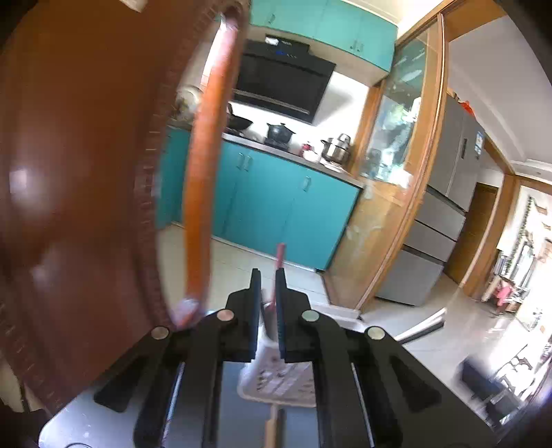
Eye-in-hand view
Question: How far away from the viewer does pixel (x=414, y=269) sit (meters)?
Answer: The depth is 1.317 m.

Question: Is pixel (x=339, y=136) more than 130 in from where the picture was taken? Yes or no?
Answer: No.

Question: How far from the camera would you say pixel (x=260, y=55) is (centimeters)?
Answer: Roughly 126.4 cm.

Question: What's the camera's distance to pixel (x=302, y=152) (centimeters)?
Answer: Depth: 163.1 cm.

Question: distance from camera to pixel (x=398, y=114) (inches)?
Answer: That's 41.4 in.

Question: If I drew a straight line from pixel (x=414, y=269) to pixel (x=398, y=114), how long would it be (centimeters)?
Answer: It's about 113.7 cm.

